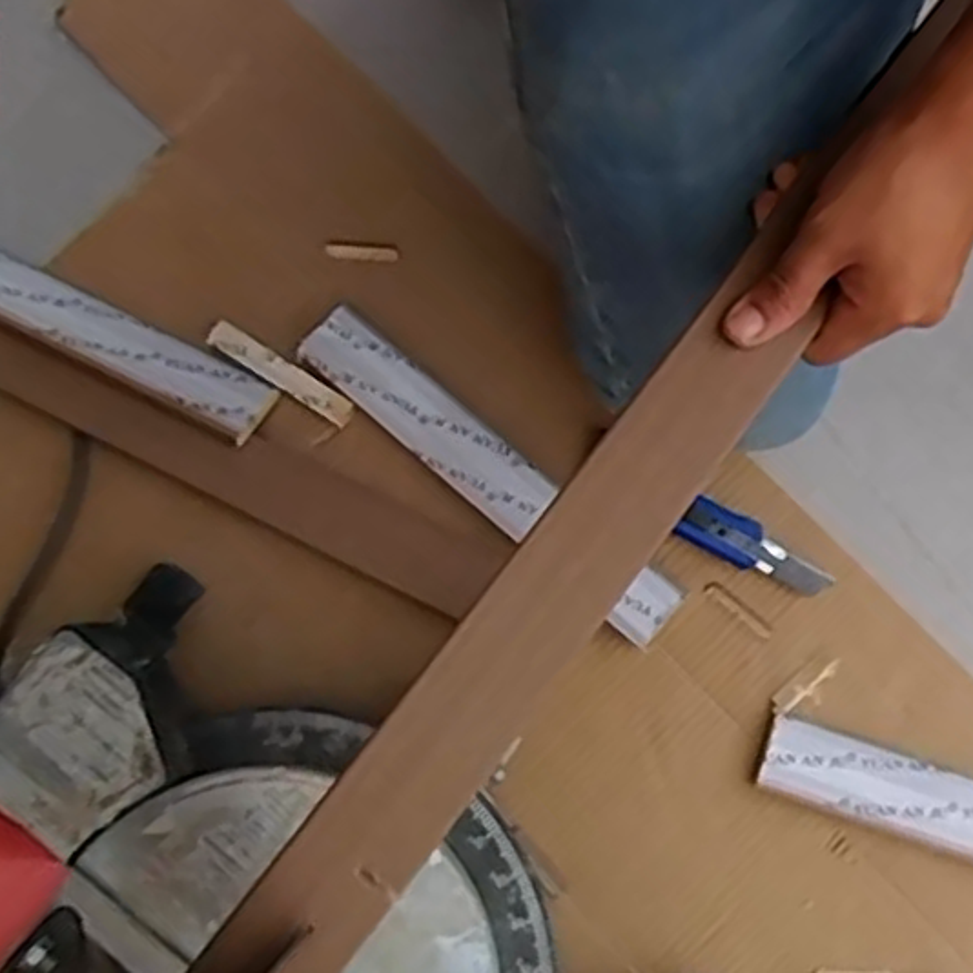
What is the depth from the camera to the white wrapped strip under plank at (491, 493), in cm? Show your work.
Opposite edges: (316, 325), (664, 625)
Real span across the line of sight ≈ 30.0 cm
Apparent span = √((664 − 316)² + (625 − 325)²) = 459 px
Focal length ≈ 1040 px
Distance from the camera = focal length × real span / apparent span = 1040 × 30.0 / 459 = 68.0 cm
